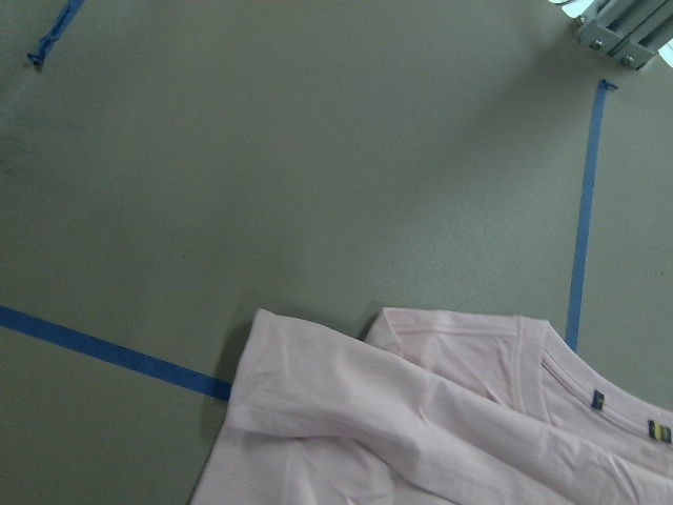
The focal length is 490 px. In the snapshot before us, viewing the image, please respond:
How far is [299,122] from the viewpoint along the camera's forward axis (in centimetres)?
34.2

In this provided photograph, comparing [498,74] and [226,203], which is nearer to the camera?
[226,203]

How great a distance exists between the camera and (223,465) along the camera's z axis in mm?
262

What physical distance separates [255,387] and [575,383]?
21.7cm

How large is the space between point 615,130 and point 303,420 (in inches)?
13.98

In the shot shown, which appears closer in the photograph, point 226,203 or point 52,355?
point 52,355

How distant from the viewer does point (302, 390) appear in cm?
28.0

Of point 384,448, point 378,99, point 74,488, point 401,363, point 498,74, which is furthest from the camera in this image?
point 498,74

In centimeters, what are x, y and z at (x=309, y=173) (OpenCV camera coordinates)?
(-1.9, -5.6, 33.2)

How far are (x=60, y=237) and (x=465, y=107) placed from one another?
11.74 inches

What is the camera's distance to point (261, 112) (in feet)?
1.105

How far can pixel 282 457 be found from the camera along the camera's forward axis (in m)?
0.271

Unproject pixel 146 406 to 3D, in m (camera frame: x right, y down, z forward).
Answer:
(-0.103, 0.082, 0.264)

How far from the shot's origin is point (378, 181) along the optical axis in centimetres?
34.4

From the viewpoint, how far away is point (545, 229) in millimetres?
367

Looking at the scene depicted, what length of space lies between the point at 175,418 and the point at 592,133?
38.6cm

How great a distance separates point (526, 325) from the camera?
0.337 m

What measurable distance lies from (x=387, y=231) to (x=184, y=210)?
0.133 metres

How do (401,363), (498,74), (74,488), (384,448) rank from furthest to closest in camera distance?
1. (498,74)
2. (401,363)
3. (384,448)
4. (74,488)

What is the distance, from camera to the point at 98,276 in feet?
0.913

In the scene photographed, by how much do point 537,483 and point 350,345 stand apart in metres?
0.145

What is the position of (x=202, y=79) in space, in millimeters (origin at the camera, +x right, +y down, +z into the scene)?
(-92, -120, 333)

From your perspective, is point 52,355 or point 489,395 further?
point 489,395
